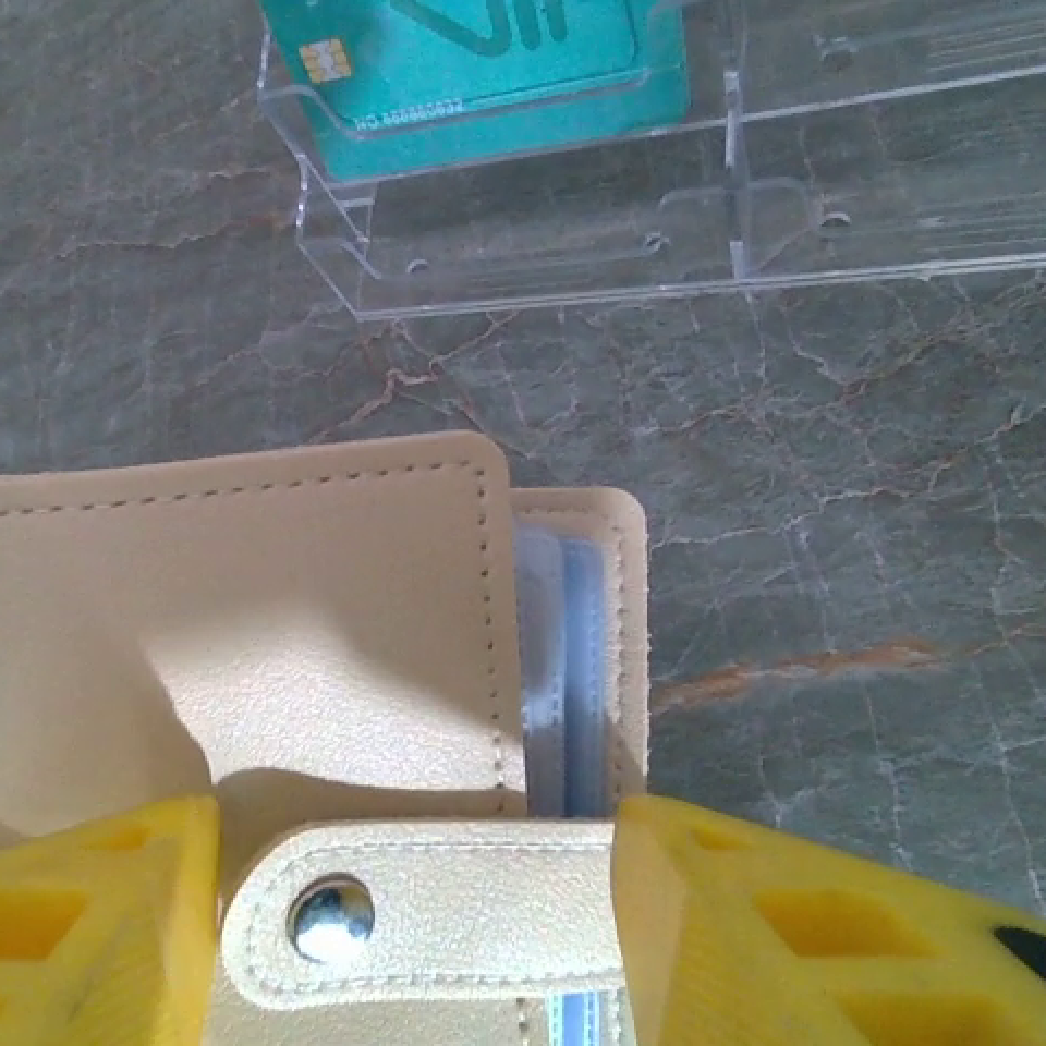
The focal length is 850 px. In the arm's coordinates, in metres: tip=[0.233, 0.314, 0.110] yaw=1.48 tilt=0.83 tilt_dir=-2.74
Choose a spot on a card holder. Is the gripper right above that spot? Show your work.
Card holder: at (234, 633)
Spot straight below the gripper: (419, 836)
Gap right in the picture ≈ -0.013 m
Gap up in the picture ≈ 0.022 m
Picture right, in the arm's axes = (cos(yaw), sin(yaw)) = (cos(1.48), sin(1.48)) = (0.091, 0.996)
Picture up, in the arm's axes = (-sin(yaw), cos(yaw)) = (-0.996, 0.091)
Move = gap right * picture right + gap up * picture up = -0.013 * (0.091, 0.996) + 0.022 * (-0.996, 0.091) = (-0.023, -0.011) m
New position = tip + move = (0.233, 0.314) + (-0.023, -0.011) = (0.210, 0.303) m
Distance to move = sqrt((-0.023)^2 + (-0.011)^2) = 0.025 m
Lined up (within 0.02 m)? 0.025 >= 0.02, so no
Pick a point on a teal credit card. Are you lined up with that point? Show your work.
Teal credit card: at (473, 68)
Spot straight below the gripper: (419, 836)
Gap right in the picture ≈ -0.012 m (as if seen from straight overhead; perspective puts the point's pixel right of the landing spot)
Gap up in the picture ≈ 0.147 m
Picture right, in the arm's axes = (cos(yaw), sin(yaw)) = (cos(1.48), sin(1.48)) = (0.091, 0.996)
Picture up, in the arm's axes = (-sin(yaw), cos(yaw)) = (-0.996, 0.091)
Move = gap right * picture right + gap up * picture up = -0.012 * (0.091, 0.996) + 0.147 * (-0.996, 0.091) = (-0.148, 0.001) m
New position = tip + move = (0.233, 0.314) + (-0.148, 0.001) = (0.085, 0.315) m
Distance to move = sqrt((-0.148)^2 + 0.001^2) = 0.148 m
Lined up (within 0.02 m)? 0.148 >= 0.02, so no
